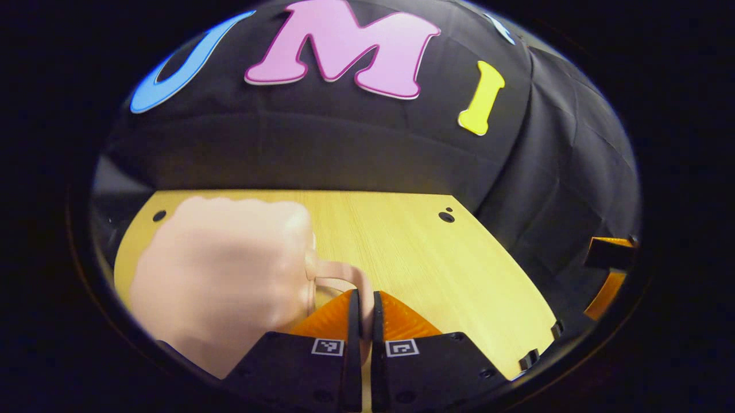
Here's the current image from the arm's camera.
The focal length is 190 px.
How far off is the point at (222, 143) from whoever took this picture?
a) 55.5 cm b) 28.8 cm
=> b) 28.8 cm
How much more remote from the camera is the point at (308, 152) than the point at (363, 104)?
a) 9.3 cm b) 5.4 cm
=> b) 5.4 cm
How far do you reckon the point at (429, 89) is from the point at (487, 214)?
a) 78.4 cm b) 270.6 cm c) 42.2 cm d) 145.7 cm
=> a) 78.4 cm
